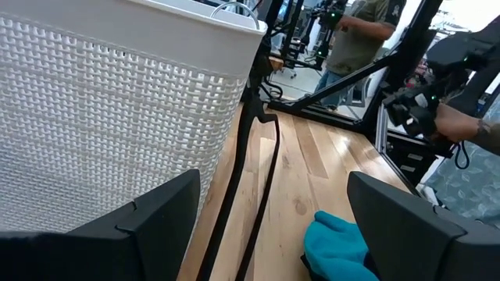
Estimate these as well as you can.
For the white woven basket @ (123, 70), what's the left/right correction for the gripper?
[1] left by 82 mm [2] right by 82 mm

[1] left by 82 mm

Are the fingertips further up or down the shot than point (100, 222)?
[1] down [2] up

[2] up

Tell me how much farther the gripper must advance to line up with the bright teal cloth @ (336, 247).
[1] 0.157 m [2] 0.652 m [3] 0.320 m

[1] 0.157 m

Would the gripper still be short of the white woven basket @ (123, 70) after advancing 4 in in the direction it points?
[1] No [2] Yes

[1] No

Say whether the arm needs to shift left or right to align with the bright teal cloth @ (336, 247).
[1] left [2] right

[2] right

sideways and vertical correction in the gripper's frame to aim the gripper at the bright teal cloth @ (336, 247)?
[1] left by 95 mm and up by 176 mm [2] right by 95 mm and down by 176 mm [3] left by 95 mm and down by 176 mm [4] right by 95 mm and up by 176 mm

[2] right by 95 mm and down by 176 mm

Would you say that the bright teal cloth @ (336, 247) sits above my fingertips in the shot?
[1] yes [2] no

[2] no

